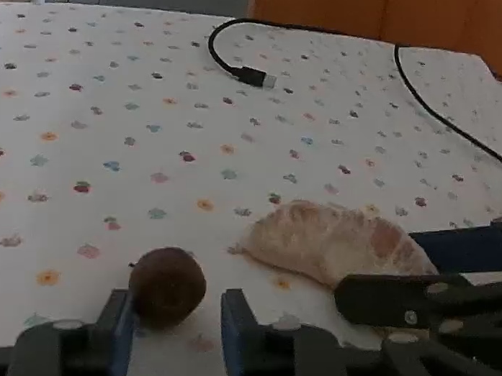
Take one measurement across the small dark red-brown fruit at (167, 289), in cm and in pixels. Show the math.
Actual size ~ 2.6 cm
Edge pixels: (149, 251), (182, 322)
Size in the image = sqrt((182 - 149)**2 + (322 - 251)**2) = 78 px
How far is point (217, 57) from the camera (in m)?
0.36
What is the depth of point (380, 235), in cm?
21.1
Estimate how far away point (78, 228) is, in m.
0.20
